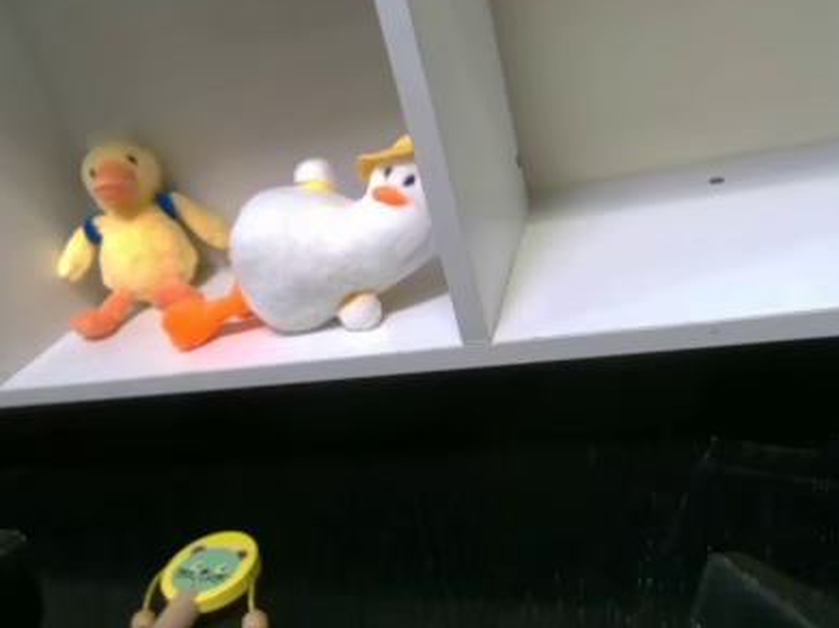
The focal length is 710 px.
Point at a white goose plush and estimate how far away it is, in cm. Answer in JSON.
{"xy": [324, 249], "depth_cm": 35.0}
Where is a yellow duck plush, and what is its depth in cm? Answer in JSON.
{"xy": [136, 234], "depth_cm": 46.8}
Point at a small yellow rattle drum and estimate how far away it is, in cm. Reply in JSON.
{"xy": [210, 575], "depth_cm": 34.2}
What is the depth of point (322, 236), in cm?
35.0
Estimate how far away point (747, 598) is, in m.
0.086
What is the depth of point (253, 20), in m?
0.444
